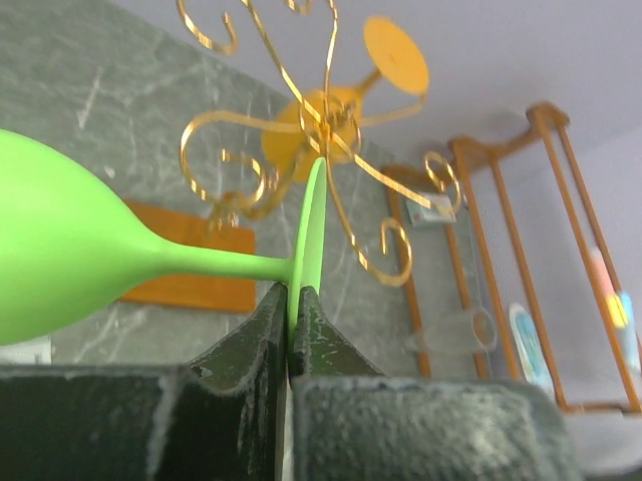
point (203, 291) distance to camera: 537 millimetres.
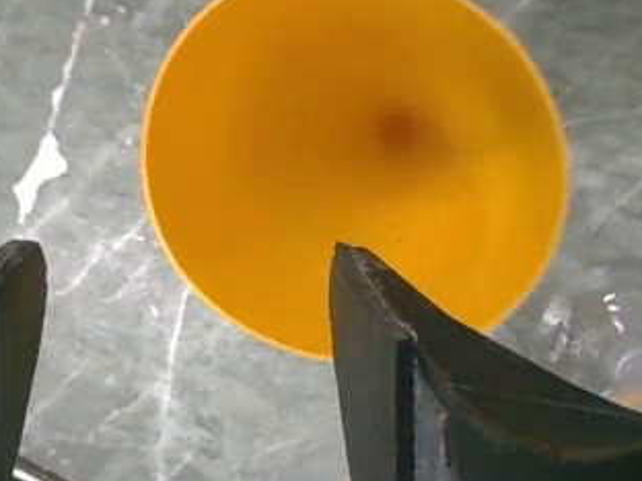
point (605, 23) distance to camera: 319 millimetres.
